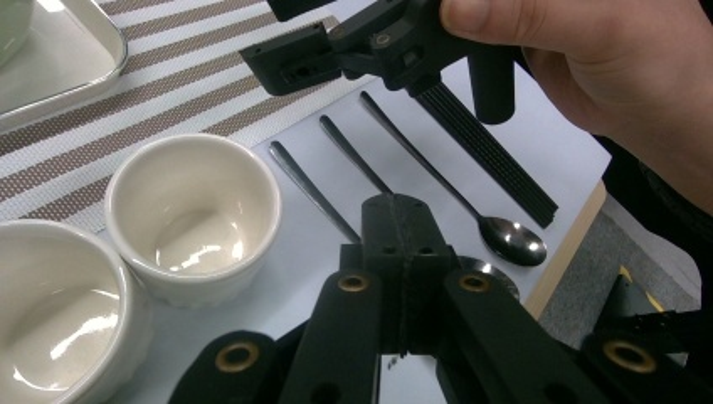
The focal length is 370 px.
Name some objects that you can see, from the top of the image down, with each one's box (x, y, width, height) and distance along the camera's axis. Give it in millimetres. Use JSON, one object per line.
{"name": "striped placemat", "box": [0, 0, 365, 232], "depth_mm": 241}
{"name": "white tray", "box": [0, 0, 128, 133], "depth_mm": 215}
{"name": "silver metal spoon", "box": [360, 91, 187, 175], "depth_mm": 266}
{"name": "silver metal spoon", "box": [320, 116, 73, 78], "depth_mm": 262}
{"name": "white ceramic cup", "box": [104, 133, 179, 173], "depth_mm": 196}
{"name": "white ceramic cup", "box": [0, 221, 151, 183], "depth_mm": 160}

